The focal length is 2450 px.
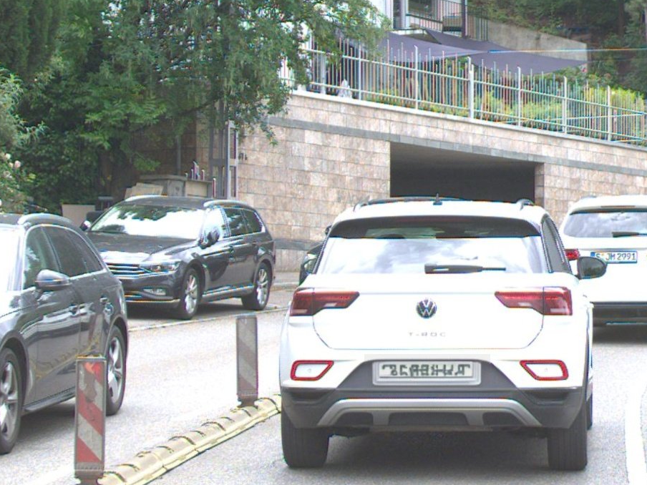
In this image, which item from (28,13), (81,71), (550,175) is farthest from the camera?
(550,175)

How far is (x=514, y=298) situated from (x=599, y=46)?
2332 inches

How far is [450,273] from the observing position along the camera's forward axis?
13.3 m

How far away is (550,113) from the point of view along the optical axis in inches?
2348

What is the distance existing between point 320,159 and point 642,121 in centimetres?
1570

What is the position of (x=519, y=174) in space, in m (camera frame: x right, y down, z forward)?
(4.69, -1.60, 58.61)

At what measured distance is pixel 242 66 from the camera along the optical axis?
39.5 m

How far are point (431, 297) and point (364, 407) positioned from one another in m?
0.68

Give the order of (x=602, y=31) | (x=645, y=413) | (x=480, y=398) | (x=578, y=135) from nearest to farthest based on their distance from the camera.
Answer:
1. (x=480, y=398)
2. (x=645, y=413)
3. (x=578, y=135)
4. (x=602, y=31)

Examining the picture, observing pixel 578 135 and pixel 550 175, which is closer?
pixel 578 135

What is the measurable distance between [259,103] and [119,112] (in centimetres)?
232

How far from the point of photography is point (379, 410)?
1314 centimetres

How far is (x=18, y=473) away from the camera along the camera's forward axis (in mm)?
14169

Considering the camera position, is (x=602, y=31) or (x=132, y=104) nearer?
(x=132, y=104)

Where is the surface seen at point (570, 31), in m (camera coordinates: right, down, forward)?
(7.34, -6.25, 72.57)

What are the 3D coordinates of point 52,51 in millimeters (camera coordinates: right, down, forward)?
(-3536, -2488, 32181)

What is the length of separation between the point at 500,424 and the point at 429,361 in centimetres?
51

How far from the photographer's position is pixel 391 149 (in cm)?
4699

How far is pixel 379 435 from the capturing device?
43.3 feet

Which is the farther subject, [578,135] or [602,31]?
[602,31]

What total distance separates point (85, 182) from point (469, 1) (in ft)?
104

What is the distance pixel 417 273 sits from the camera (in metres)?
13.4

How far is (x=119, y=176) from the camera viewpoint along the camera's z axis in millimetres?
40708
